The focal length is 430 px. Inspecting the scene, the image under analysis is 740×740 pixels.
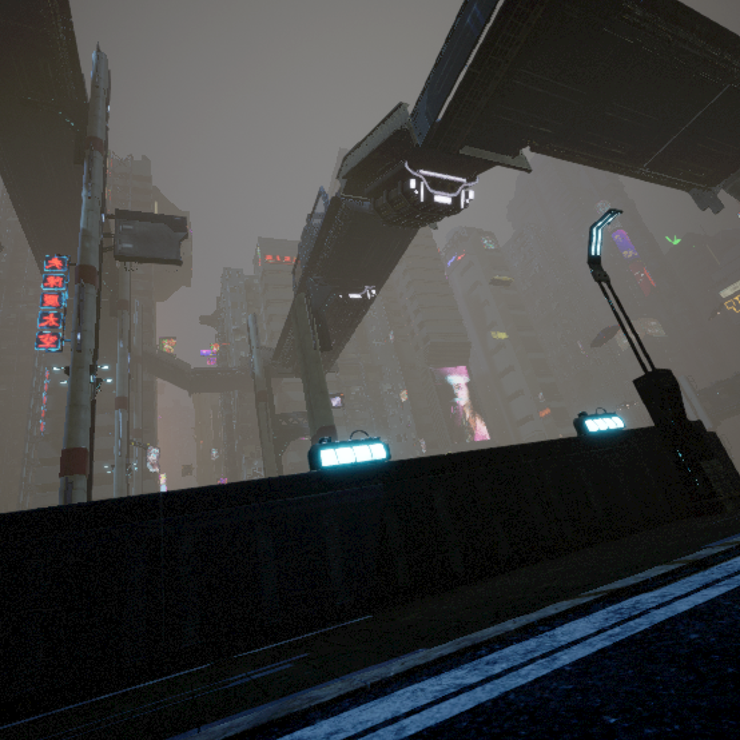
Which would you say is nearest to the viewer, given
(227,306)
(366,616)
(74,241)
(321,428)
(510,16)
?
(366,616)

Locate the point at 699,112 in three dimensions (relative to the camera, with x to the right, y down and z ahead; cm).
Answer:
(1352, -1057, 1740)

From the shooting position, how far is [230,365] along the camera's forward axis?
220 feet

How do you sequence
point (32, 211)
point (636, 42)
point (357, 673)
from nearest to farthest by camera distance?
point (357, 673) < point (636, 42) < point (32, 211)

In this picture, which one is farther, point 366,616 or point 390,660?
point 366,616

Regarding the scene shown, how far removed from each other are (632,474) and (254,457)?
181 feet

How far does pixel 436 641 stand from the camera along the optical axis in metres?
3.11

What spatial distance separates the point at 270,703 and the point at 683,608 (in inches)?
96.9

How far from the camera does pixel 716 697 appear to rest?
4.40 ft

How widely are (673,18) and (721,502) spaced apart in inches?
639

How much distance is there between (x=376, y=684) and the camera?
2393 millimetres

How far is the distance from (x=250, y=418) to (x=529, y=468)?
186 feet

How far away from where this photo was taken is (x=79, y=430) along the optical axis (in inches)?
677

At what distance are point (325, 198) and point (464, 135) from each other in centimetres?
1110

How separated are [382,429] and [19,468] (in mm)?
61265

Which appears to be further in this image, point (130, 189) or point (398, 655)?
point (130, 189)

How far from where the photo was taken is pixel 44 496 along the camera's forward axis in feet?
159

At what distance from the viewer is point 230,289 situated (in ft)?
228

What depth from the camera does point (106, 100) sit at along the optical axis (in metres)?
26.7

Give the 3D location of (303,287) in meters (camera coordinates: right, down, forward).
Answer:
(-4.42, -5.48, 28.52)

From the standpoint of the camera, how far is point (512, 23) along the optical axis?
39.9 feet

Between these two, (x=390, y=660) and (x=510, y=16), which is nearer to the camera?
(x=390, y=660)

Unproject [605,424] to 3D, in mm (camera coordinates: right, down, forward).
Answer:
(5044, 1156, 9097)
